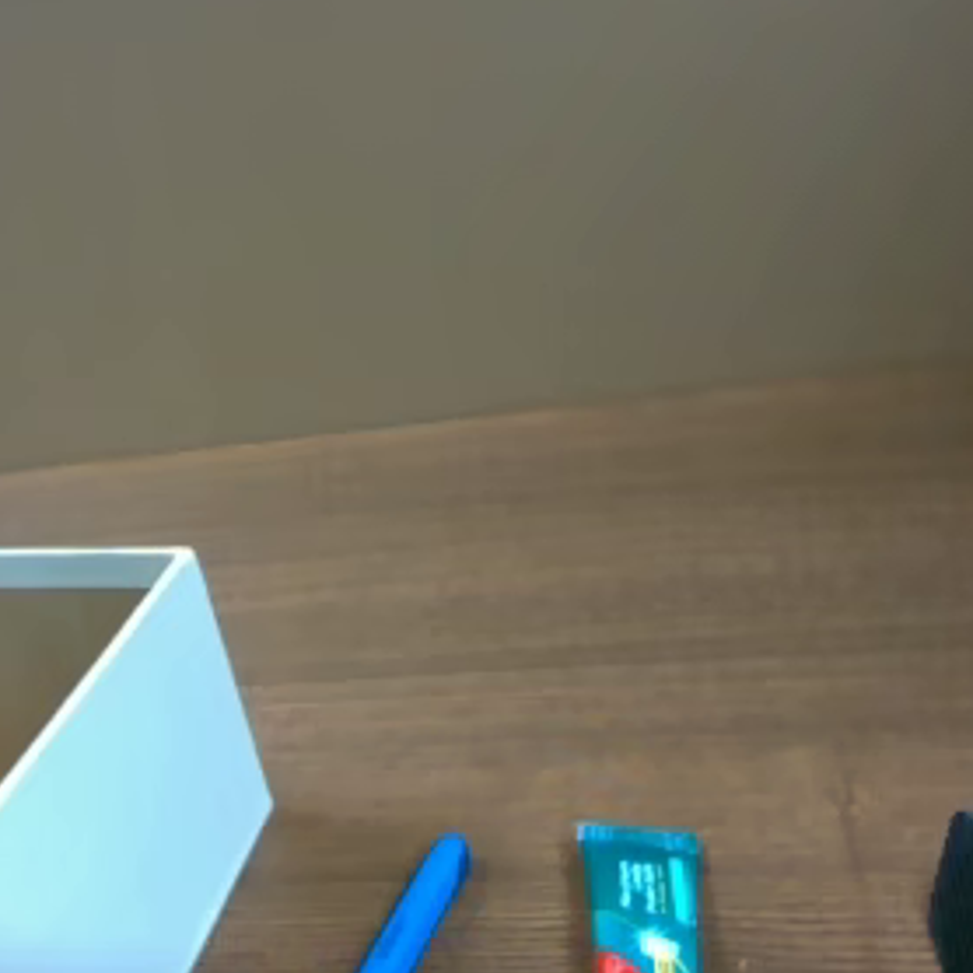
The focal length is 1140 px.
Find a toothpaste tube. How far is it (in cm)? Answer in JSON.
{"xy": [645, 862], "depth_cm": 32.0}
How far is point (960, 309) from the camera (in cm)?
58.7
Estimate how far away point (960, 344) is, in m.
0.596
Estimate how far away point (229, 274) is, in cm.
61.6
